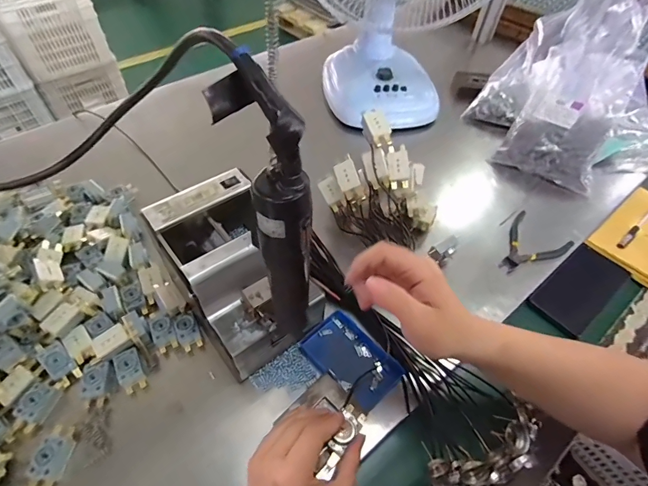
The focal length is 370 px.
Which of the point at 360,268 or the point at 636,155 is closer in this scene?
the point at 360,268

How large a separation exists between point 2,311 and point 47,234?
0.147 meters

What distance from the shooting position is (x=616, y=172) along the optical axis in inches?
28.21

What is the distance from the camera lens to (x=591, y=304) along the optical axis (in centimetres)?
79.3

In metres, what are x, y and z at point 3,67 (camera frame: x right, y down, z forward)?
(-1.403, -0.764, 1.629)

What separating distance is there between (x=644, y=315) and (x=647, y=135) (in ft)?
1.469

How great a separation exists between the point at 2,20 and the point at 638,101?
221.4cm

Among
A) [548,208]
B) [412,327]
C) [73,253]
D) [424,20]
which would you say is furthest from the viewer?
[424,20]

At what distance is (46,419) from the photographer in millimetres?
395

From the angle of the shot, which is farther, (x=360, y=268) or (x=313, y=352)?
(x=313, y=352)

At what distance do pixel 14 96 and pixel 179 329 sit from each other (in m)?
1.940

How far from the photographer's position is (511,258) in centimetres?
56.3

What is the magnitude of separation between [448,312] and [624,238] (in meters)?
0.500

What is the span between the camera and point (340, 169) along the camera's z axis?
499 mm

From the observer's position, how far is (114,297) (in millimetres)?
468

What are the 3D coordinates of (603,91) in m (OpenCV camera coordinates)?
(0.494, -0.267, 0.671)

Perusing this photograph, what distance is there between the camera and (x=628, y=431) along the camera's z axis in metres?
0.345

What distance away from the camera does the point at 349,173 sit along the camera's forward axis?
19.49 inches

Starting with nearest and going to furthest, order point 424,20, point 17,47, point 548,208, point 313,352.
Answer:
point 313,352 < point 548,208 < point 424,20 < point 17,47

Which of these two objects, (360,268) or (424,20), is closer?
(360,268)

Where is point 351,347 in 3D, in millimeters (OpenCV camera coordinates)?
(35, 133, 461)

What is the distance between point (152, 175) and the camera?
647 millimetres

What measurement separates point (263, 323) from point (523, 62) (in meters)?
0.804
